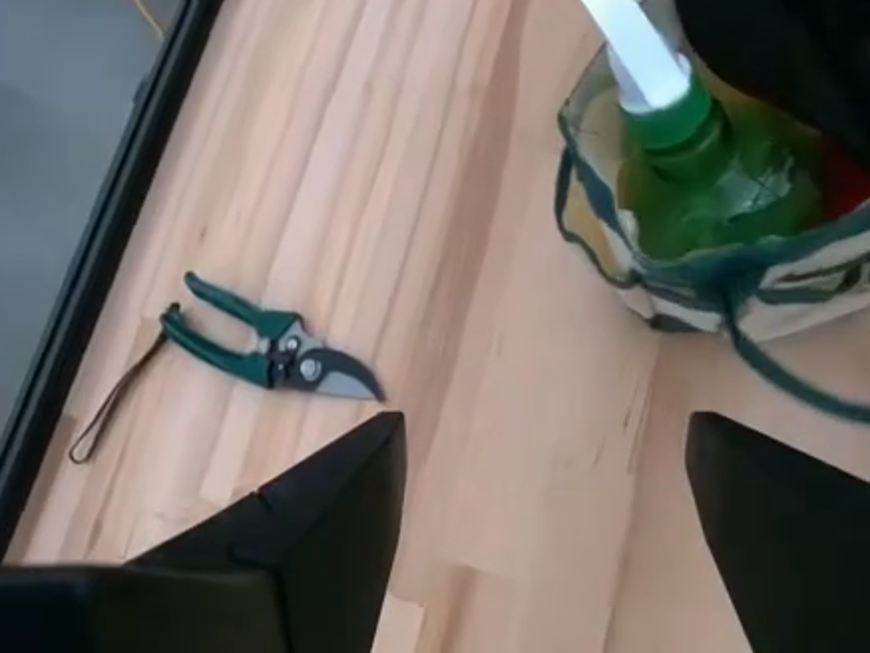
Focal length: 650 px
Operator: Relative to the bottle at (715, 182), is steering to the left a move away from or toward it?
Robot: away from
Operator: Which half of the picture (right or left) would you mask so that the white nozzle at (653, 72) stays visible?
Robot: left
